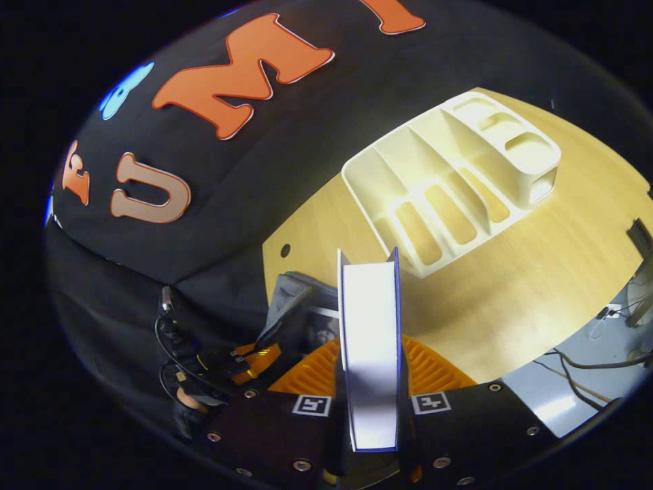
1. How far does the camera sit from the book at pixel column 369, row 340? Round it. Reply in plain English.
Somewhere near 11 centimetres.
2. How far off is point column 520, row 355 from whoever took this picture? Round it. Reply in plain English.
It's 20 centimetres away.
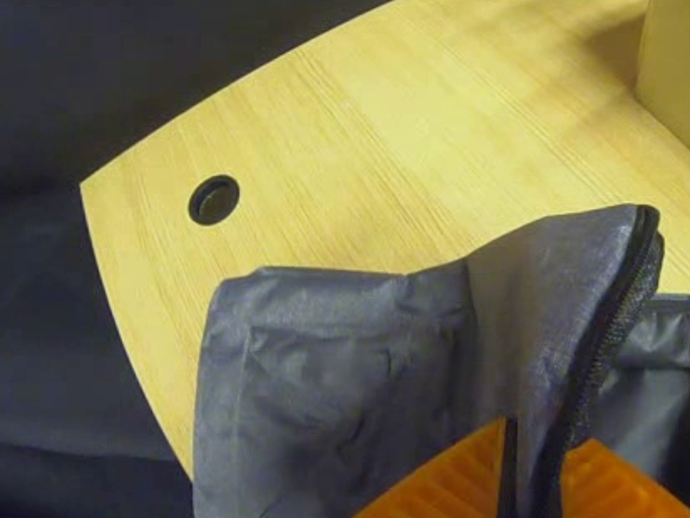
3. How far does the camera sit from the grey schoolbag at pixel column 339, row 376? Round it. Reply in plain English.
Somewhere near 36 centimetres.
4. How far off is the wooden table at pixel column 456, row 106 from whoever took this picture? Round it. Reply in plain English.
It's 48 centimetres away.
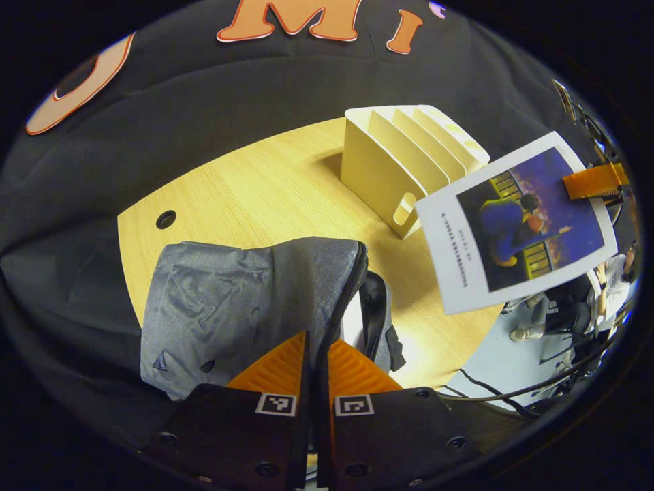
5. How far does the camera sit from point column 332, row 158? Round it. Reply in plain English.
Somewhere near 54 centimetres.
6. How far off is the grey schoolbag at pixel column 231, row 300 from whoever took this picture? Round it. Reply in plain English.
It's 29 centimetres away.
